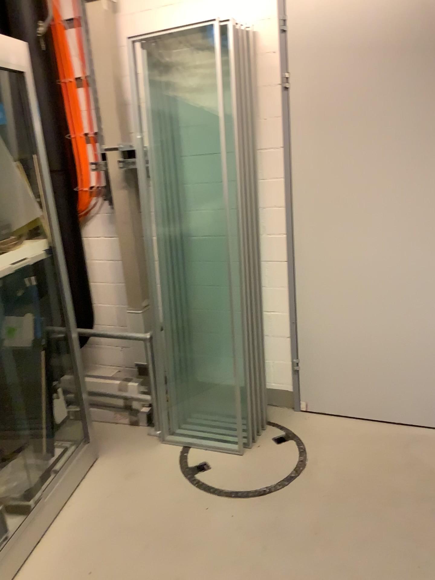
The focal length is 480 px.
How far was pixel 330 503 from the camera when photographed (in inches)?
81.3

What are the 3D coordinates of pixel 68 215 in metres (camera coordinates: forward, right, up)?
(2.93, -0.90, 0.42)

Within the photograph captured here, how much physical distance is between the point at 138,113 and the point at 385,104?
117 centimetres

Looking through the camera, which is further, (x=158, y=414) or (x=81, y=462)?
(x=158, y=414)

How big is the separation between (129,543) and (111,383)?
1191mm

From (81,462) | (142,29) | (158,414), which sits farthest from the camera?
(158,414)

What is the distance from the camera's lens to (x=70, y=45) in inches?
106

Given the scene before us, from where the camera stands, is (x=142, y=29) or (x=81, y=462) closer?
(x=142, y=29)

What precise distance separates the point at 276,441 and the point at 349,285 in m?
0.90

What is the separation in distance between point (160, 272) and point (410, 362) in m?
1.37

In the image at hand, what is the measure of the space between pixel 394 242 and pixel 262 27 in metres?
1.20

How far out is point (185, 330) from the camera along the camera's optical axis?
298cm

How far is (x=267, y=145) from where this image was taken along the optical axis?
243 centimetres

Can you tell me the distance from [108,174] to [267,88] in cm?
96

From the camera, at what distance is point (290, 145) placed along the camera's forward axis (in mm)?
2400

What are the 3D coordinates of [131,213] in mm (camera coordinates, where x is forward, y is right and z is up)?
(2637, -465, 386)

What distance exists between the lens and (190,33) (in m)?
2.31

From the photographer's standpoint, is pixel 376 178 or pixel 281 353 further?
pixel 281 353

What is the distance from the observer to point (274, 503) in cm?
210

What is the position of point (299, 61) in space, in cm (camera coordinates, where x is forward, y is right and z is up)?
(227, 39, 104)

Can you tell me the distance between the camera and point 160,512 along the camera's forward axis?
2111 mm

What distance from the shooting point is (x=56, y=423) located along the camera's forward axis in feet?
8.42

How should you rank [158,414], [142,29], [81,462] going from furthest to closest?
[158,414], [81,462], [142,29]
